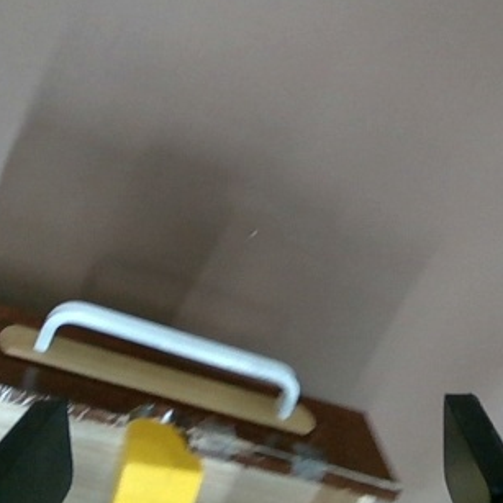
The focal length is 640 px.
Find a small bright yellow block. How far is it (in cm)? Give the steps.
Pixel: (159, 477)
Opposite edges: (119, 470), (198, 486)
Size in the image = sqrt((198 - 119)**2 + (486 - 470)**2) = 81 px
Actual size ~ 4.9 cm
Depth = focal length * actual size / size in the image = 640 * 4.9 / 81 = 38.7 cm
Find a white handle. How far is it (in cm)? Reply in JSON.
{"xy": [72, 313], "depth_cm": 36.4}
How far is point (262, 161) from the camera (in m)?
0.509
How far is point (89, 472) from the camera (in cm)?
43.5
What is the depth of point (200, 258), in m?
0.531
